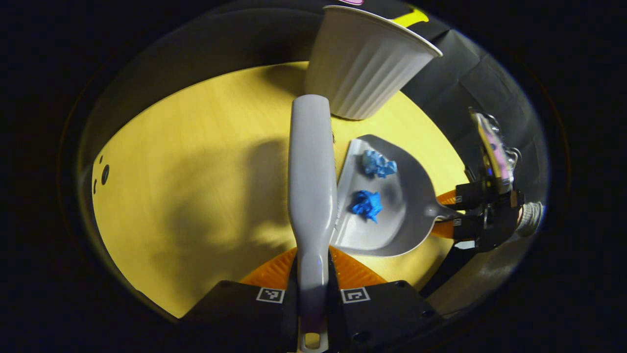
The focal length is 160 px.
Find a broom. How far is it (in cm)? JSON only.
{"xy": [309, 181], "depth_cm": 11.3}
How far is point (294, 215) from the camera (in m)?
0.107
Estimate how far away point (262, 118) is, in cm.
25.5
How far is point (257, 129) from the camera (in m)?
0.245
